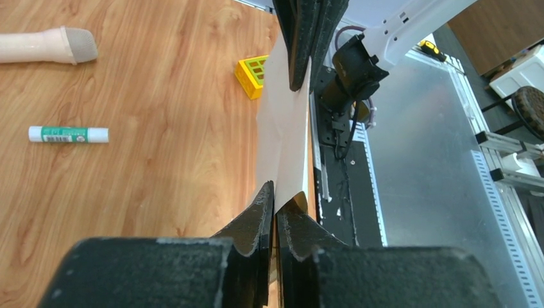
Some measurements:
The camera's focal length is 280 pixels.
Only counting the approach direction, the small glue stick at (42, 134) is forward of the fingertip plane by one hundred forty-seven millimetres.
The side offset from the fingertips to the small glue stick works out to two hundred eighty-one millimetres to the left.
